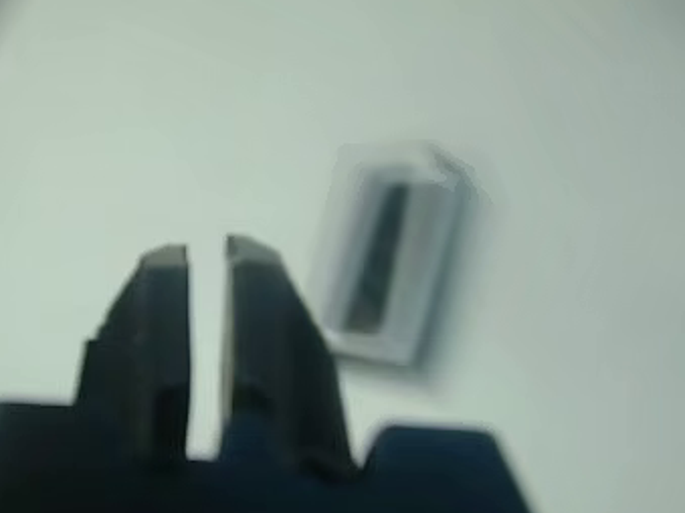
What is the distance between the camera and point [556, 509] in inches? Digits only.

9.0

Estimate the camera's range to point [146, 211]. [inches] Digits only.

14.4

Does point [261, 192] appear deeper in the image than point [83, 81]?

No.

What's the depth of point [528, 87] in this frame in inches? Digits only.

12.0

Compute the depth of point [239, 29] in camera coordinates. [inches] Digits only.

15.7

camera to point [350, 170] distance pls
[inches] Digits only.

12.6

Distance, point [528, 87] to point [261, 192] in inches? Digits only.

5.4

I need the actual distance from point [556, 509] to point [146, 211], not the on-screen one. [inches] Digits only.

10.6

